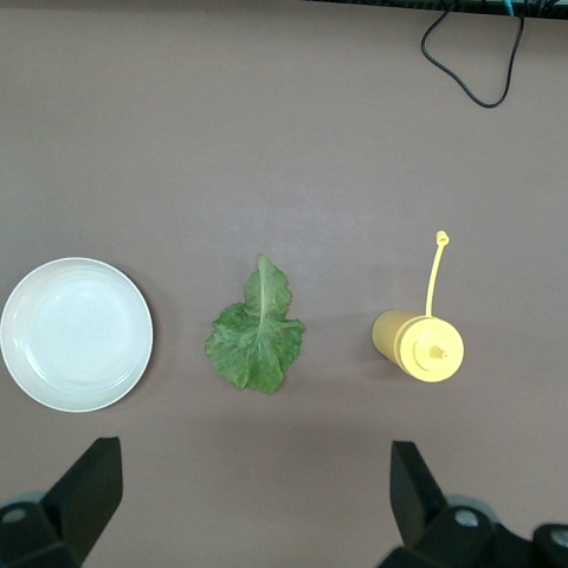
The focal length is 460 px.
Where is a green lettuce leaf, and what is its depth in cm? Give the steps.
Pixel: (252, 343)
Edges: (228, 380), (290, 291)
Size in pixels = sqrt((290 - 228)^2 + (380 - 291)^2) = 108 px
Actual size: about 13.9 cm
Depth = focal length * actual size / size in pixels = 460 * 13.9 / 108 = 59.2 cm
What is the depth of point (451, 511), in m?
0.11
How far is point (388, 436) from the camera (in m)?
0.60
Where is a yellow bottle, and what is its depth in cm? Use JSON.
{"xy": [423, 343], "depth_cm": 43.0}
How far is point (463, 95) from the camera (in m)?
0.60
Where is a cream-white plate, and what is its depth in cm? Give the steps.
Pixel: (76, 318)
Edges: (76, 258), (76, 411)
Size in pixels = 411 - 258 = 153 px
Actual size: about 19.6 cm
Depth = focal length * actual size / size in pixels = 460 * 19.6 / 153 = 58.9 cm
